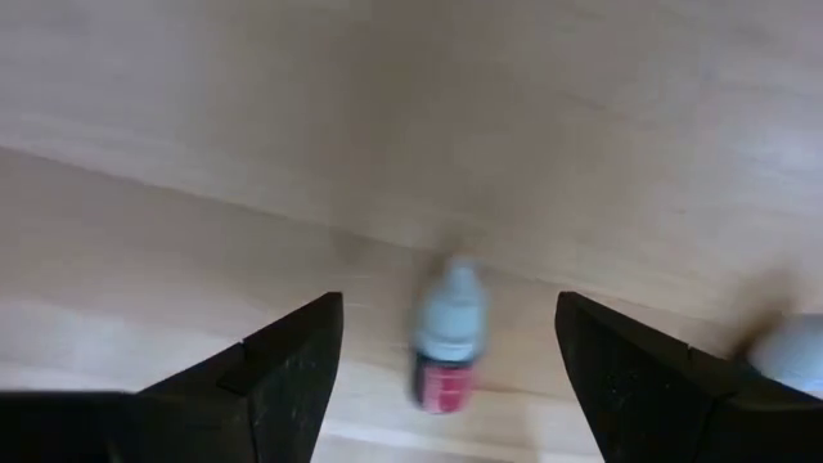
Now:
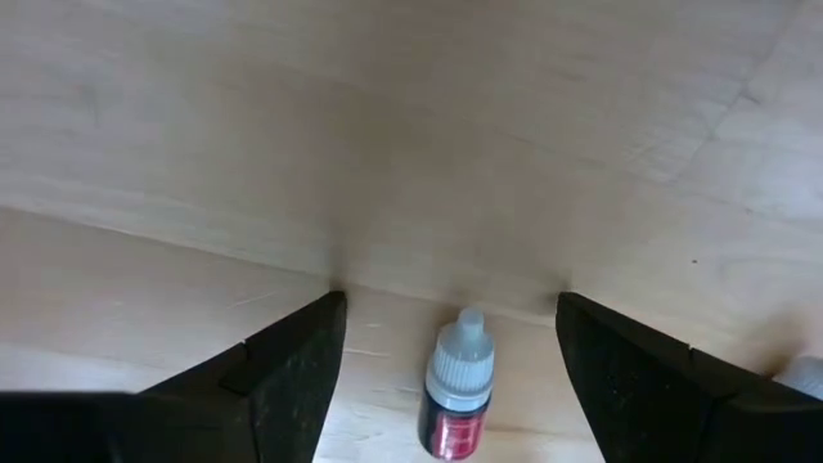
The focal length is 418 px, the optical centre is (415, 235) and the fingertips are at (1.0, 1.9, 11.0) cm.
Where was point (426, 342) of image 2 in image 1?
[415, 292]
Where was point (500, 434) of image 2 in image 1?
[491, 393]
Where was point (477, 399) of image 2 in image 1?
[467, 348]
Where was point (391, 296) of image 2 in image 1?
[382, 245]
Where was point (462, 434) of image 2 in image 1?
[451, 385]
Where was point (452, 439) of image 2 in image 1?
[441, 391]
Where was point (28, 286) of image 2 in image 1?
[29, 235]
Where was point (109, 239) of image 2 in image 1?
[108, 185]
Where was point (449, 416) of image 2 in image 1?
[438, 366]
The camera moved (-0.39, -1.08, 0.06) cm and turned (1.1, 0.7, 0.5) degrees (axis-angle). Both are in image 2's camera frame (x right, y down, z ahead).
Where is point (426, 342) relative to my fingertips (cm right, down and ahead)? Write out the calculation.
Same point in image 1: (415, 292)
Lens distortion: small
Without the rotation = (415, 292) rotated by (-1.1, -0.7, -0.5) degrees = (410, 300)
Parallax in y = 300 − 342 = -42 px
Pixels from centre = 300 − 235 = 65 px
Depth = (focal length × move down − pixels from centre × move ahead) / parallax = (418 × (-1.08) − 65 × 0.06) / (-42) = (-451.44 − 3.9) / (-42) = -455.34 / (-42) = 10.8 cm
Right of the camera = (x − centre x) × depth / focal length = (426 − 415) × 10.8 / 418 = 0.3 cm
Down from the camera = (y − centre y) × depth / focal length = (342 − 235) × 10.8 / 418 = 2.8 cm
From the fingertips = (right, down, depth) − fingertips = (0.3, 2.8, 10.8) − (1.0, 1.9, 11.0) = (-0.7, 0.9, -0.2) cm
Is that point where the fingertips would close? yes
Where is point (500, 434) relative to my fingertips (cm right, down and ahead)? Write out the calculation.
Same point in image 1: (491, 393)
Lens distortion: small
Without the rotation = (491, 393) rotated by (-1.1, -0.7, -0.5) degrees = (488, 401)
Parallax in y = 401 − 434 = -33 px
Pixels from centre = 401 − 235 = 166 px
Depth = (focal length × move down − pixels from centre × move ahead) / parallax = (418 × (-1.08) − 166 × 0.06) / (-33) = (-451.44 − 9.96) / (-33) = -461.4 / (-33) = 14.0 cm
Right of the camera = (x − centre x) × depth / focal length = (500 − 415) × 14.0 / 418 = 2.8 cm
Down from the camera = (y − centre y) × depth / focal length = (434 − 235) × 14.0 / 418 = 6.7 cm
From the fingertips = (right, down, depth) − fingertips = (2.8, 6.7, 14.0) − (1.0, 1.9, 11.0) = (1.8, 4.8, 3.0) cm
Is that point where the fingertips would close? no
